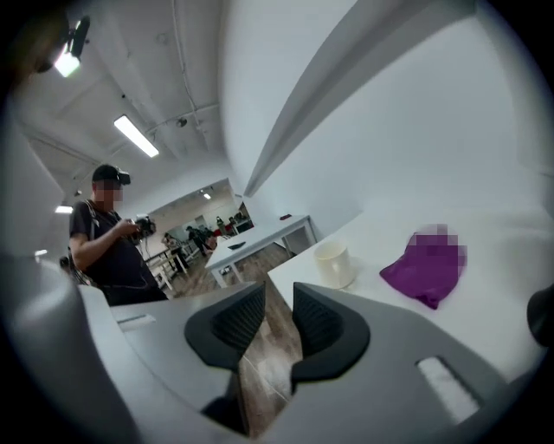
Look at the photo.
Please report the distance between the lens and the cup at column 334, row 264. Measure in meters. 0.251m
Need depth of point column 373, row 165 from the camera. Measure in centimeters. 49.0cm
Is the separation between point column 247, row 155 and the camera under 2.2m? yes
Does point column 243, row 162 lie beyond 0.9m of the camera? yes
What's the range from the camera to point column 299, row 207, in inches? 51.5in
